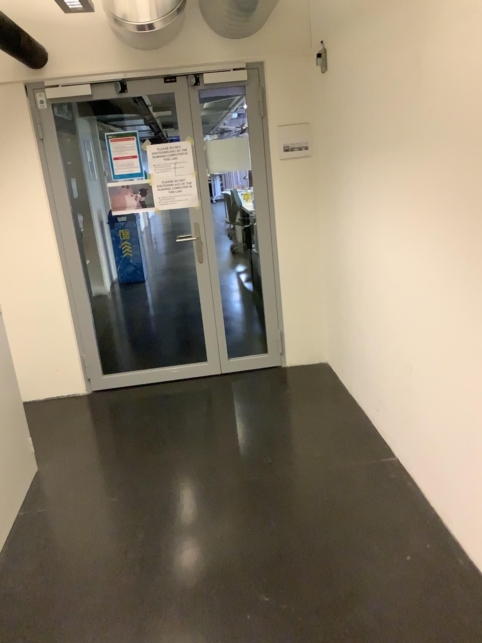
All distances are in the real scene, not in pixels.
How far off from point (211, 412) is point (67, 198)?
5.61ft

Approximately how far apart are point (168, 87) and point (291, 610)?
2.99m

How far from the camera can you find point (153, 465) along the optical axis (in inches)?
114

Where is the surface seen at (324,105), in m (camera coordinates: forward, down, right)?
(3.25, -1.27, 0.51)

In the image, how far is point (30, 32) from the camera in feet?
10.6

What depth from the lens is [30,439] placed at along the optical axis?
10.6ft

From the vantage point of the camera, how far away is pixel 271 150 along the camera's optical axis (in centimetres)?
360

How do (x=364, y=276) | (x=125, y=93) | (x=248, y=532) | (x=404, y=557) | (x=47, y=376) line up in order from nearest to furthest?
(x=404, y=557) < (x=248, y=532) < (x=364, y=276) < (x=125, y=93) < (x=47, y=376)

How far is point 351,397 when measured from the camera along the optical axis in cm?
341

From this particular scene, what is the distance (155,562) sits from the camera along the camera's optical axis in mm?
2178

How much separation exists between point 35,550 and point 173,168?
2.40 m

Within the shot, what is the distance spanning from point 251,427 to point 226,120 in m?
2.03

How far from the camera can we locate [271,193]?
367 cm

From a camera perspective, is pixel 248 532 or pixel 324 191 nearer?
pixel 248 532

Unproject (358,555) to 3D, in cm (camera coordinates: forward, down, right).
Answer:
(211, 95, 47)

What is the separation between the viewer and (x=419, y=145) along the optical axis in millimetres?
2031

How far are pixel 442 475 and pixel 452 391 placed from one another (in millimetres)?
402

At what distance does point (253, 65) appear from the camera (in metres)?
3.44

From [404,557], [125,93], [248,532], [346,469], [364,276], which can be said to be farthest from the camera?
[125,93]

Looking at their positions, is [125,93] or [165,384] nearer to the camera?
[125,93]

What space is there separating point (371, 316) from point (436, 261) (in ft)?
2.88

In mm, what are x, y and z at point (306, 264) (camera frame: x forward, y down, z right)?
(3824, -362, 475)

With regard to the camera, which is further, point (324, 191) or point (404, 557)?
point (324, 191)
